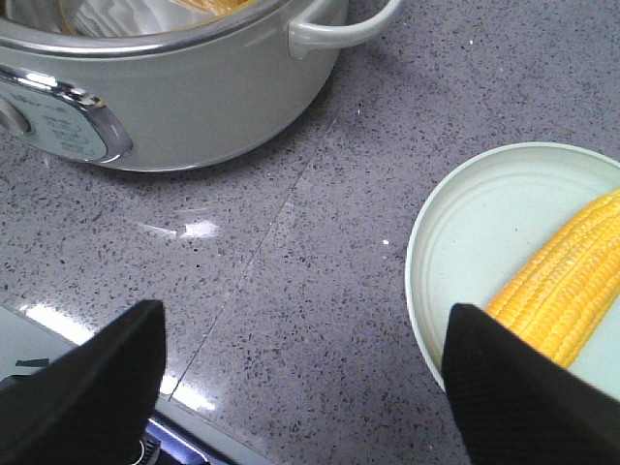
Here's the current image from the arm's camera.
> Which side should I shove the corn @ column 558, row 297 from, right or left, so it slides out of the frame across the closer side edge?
Left.
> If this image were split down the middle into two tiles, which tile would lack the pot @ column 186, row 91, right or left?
Right.
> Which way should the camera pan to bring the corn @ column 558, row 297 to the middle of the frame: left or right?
Right.
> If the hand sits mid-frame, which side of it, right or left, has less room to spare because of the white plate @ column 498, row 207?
Right.
